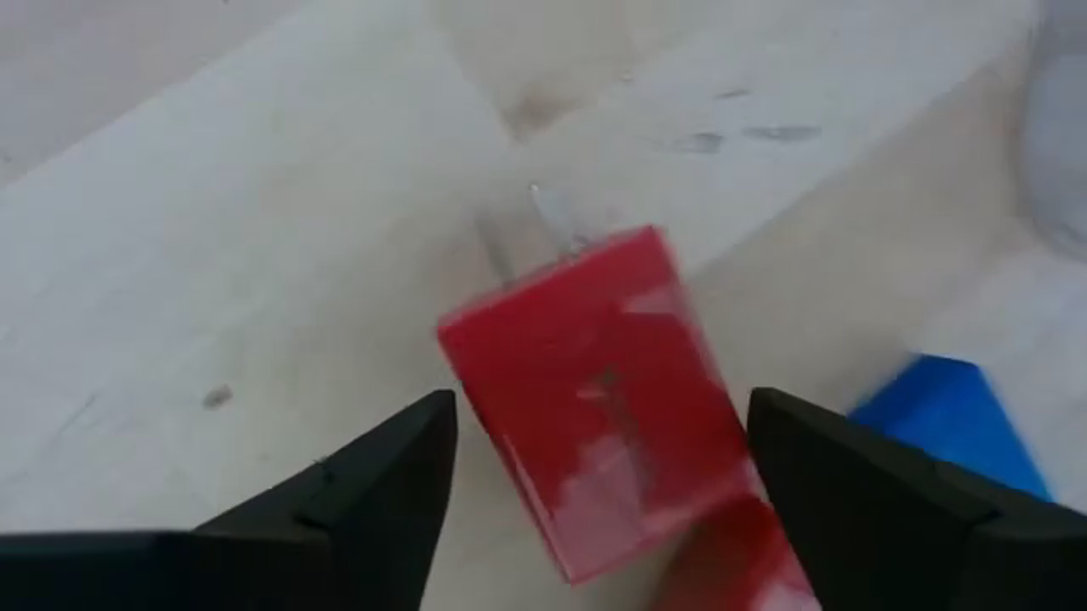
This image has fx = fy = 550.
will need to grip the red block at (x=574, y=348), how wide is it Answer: 4.3 centimetres
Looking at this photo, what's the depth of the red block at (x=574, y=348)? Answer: 10.0 centimetres
